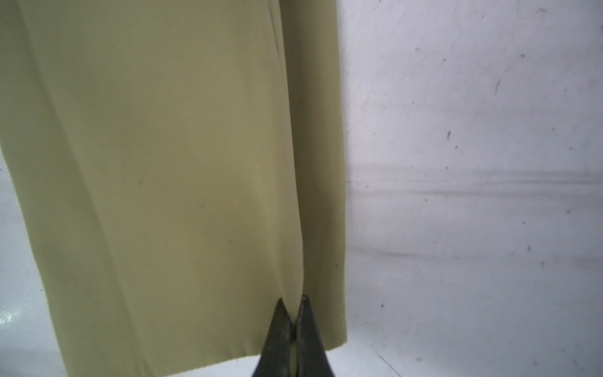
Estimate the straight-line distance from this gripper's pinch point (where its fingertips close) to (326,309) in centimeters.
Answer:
3.5

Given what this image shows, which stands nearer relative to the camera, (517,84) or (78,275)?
(517,84)

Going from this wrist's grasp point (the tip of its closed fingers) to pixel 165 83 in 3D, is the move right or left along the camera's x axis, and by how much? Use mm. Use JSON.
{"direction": "left", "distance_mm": 62}

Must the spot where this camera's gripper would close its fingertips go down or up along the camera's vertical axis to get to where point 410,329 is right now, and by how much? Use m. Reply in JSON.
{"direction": "down", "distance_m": 0.022}

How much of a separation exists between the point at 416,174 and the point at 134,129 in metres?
0.15

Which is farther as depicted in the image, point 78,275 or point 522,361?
point 78,275

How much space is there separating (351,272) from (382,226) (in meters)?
0.03

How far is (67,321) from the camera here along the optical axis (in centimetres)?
13.2

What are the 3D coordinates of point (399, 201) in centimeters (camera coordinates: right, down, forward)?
(5.7, 0.7, 11.3)

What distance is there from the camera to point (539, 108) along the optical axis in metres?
0.11

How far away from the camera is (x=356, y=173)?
116 mm

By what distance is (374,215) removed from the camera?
0.378 feet

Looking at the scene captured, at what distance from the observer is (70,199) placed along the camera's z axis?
0.12 m

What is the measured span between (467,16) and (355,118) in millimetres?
75

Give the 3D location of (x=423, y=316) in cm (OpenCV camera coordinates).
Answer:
(7.1, 6.5, 11.3)

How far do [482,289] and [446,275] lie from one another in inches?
0.74

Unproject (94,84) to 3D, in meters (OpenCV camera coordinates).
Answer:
(-0.107, -0.053, 0.115)

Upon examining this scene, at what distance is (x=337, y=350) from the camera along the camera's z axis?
0.12m

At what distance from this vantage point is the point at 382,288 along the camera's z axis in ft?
0.38

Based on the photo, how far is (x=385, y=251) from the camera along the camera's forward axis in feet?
0.38

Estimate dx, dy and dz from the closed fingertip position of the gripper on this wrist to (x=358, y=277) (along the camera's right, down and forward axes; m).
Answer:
(0.038, -0.004, 0.023)

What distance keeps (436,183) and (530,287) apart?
6.7cm

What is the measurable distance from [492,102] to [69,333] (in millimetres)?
275

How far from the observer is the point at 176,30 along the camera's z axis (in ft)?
0.34
